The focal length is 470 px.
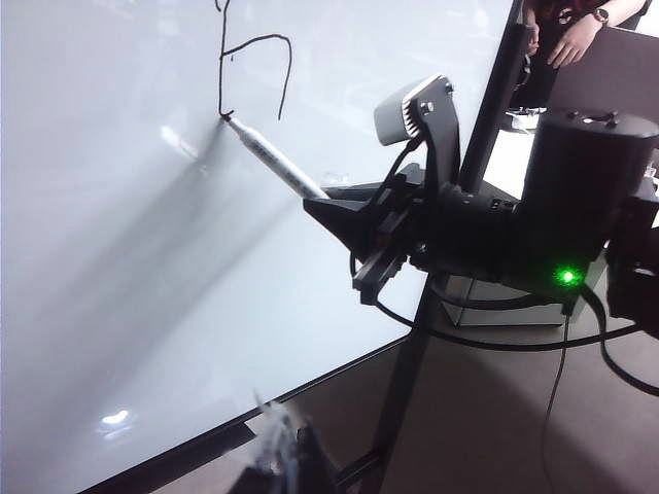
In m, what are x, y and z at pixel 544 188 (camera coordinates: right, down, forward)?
(0.117, -0.034, 0.266)

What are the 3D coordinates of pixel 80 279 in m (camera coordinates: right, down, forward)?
(-0.210, 0.025, 0.383)

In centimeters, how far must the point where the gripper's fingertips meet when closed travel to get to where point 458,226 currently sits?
23.2

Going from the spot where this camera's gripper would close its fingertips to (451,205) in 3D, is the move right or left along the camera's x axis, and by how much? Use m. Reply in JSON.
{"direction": "right", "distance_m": 0.084}

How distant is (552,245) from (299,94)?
0.831ft

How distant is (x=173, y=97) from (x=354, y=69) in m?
0.17

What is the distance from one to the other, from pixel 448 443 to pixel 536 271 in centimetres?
131.9

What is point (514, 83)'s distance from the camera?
566mm

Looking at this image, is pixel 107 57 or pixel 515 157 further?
pixel 515 157

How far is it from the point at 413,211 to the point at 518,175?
1.10 metres

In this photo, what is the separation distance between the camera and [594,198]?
0.827 ft

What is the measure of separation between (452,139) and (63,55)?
0.838ft

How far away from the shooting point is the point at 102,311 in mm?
409

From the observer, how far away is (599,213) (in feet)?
0.83

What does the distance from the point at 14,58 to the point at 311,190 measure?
0.21 m

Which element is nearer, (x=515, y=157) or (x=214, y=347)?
(x=214, y=347)

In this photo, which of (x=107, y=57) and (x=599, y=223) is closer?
(x=599, y=223)

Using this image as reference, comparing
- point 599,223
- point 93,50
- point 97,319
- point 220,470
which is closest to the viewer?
point 599,223

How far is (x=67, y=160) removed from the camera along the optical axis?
13.04 inches

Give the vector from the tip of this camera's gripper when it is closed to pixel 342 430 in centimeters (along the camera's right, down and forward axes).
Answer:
(2.2, 52.4, 134.6)

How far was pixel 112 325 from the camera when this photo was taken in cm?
42.4

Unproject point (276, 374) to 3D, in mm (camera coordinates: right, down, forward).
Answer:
(-81, 165, 612)

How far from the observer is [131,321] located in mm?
433

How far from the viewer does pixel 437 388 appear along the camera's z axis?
5.332 feet

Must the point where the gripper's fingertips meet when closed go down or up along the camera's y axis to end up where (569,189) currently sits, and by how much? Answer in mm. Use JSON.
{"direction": "up", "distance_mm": 70}

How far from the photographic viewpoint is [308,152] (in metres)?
0.46

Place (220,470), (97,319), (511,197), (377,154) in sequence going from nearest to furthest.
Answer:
(97,319) < (377,154) < (220,470) < (511,197)
